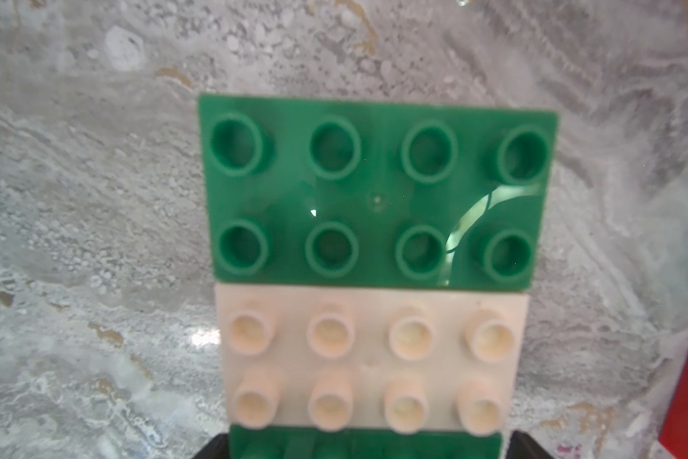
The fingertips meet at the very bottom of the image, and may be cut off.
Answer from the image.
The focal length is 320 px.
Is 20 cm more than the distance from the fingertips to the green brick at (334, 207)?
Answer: yes
